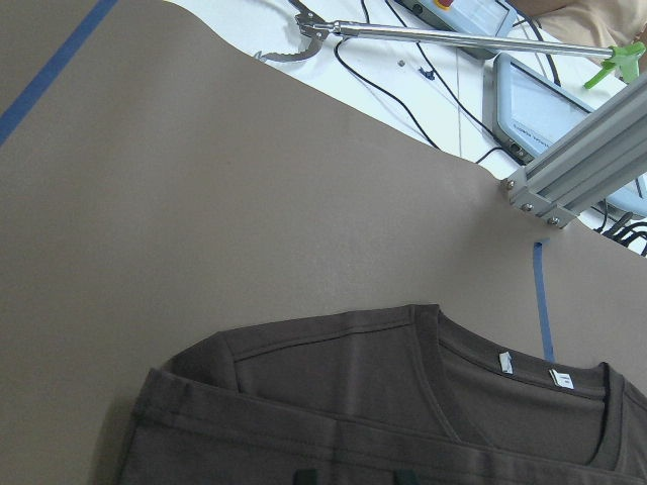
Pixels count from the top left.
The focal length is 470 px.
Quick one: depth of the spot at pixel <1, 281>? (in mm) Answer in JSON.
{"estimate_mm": 224}
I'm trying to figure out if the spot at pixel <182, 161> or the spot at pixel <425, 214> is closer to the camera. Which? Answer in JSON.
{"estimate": "spot at pixel <182, 161>"}
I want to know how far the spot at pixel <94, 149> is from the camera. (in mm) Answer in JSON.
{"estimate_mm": 281}
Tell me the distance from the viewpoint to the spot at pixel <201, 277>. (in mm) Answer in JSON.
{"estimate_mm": 271}
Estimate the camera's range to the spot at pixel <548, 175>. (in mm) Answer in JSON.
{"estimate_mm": 403}
